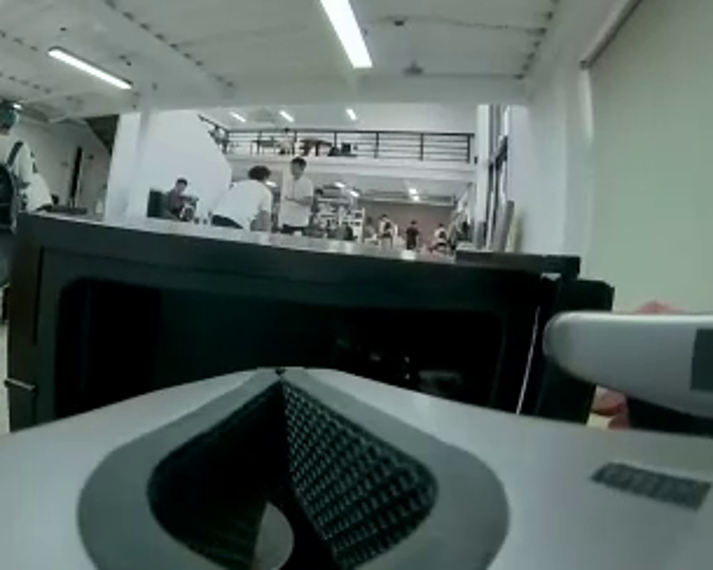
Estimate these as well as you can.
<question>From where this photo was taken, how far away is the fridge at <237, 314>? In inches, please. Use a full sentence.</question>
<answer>Measured from the camera, the fridge at <237, 314> is 18.9 inches away.</answer>
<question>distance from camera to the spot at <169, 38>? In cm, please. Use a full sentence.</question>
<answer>Looking through the camera, the spot at <169, 38> is about 259.6 centimeters away.</answer>
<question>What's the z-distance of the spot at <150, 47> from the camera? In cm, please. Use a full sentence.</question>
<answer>Seen from the camera, the spot at <150, 47> lies at a depth of 260.5 centimeters.</answer>
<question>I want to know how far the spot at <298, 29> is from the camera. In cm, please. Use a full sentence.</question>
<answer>Measured from the camera, the spot at <298, 29> is 258.1 centimeters away.</answer>
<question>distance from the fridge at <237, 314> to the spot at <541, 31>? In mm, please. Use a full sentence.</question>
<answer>The estimated distance from the spot at <541, 31> to the fridge at <237, 314> is 3459 millimeters.</answer>
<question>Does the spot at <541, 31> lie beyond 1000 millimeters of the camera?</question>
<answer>yes</answer>
